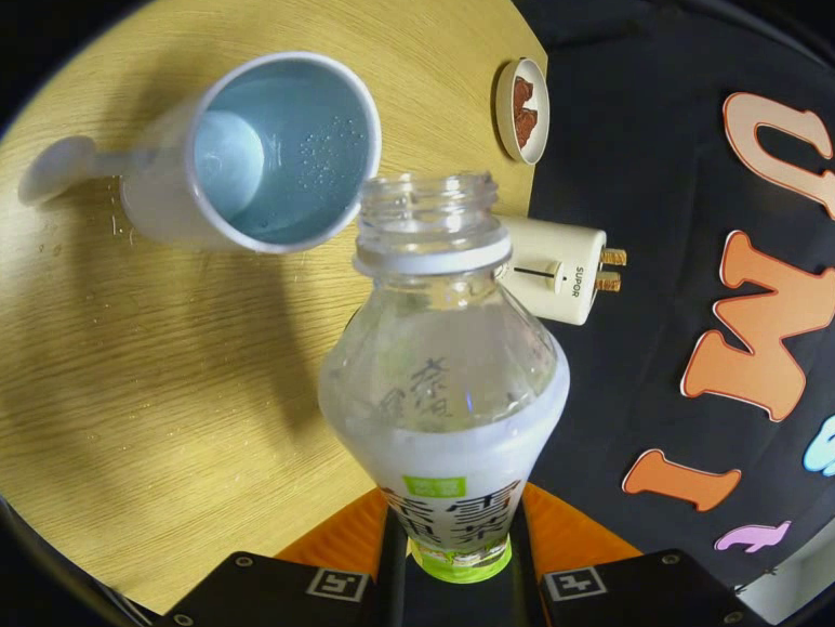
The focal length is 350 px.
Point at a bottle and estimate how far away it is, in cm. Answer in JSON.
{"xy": [447, 369], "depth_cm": 6.6}
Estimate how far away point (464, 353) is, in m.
0.067
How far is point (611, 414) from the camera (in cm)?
64.2
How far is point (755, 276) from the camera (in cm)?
46.5
